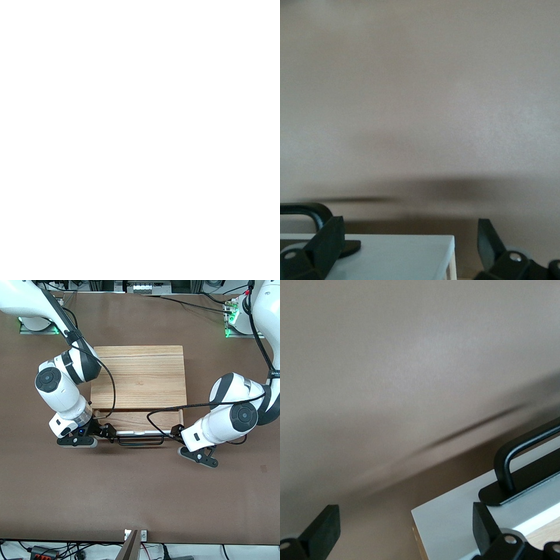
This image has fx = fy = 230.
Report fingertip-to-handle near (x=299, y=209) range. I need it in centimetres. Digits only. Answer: 14.9
